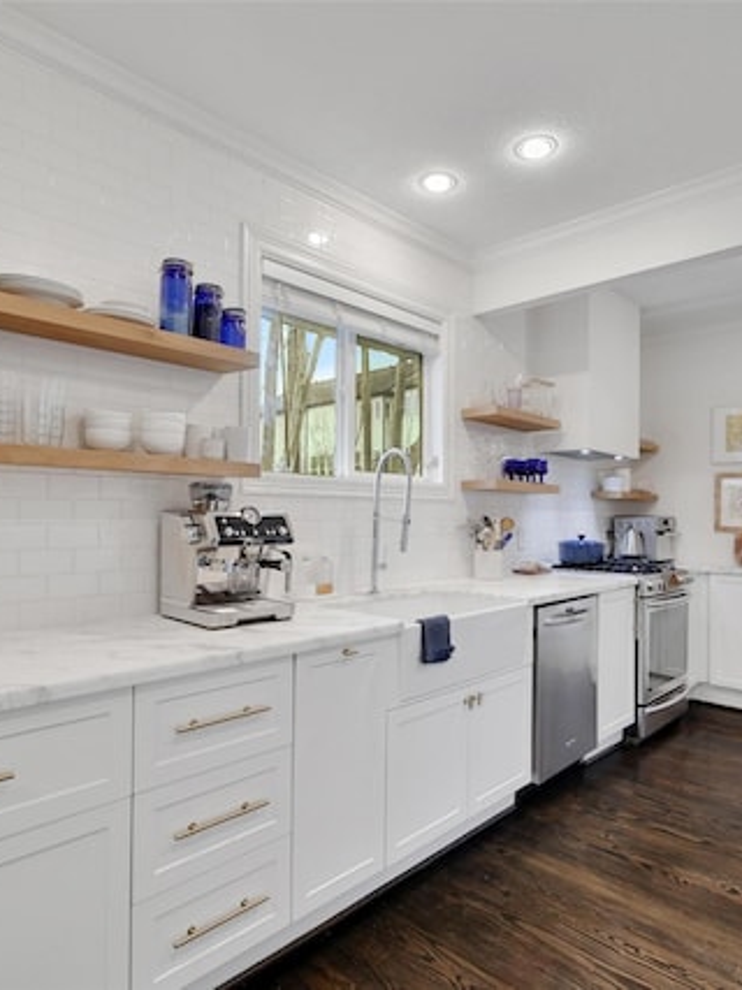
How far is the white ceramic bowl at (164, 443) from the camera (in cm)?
201.2
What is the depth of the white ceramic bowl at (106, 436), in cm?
190.9
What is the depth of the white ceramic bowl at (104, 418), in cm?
191.2
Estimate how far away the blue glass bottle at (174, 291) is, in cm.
205.5
